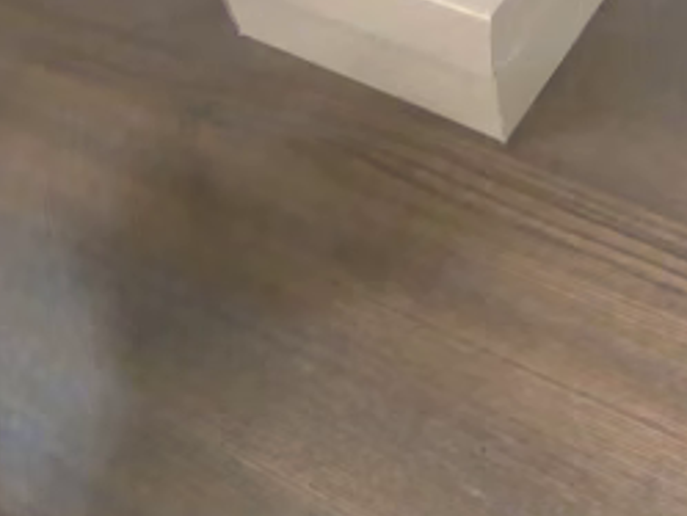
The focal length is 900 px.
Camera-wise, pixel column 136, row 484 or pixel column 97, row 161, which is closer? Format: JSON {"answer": "pixel column 136, row 484"}
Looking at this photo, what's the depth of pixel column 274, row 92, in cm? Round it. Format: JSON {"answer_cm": 54}
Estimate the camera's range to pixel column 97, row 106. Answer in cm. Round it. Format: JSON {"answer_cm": 57}
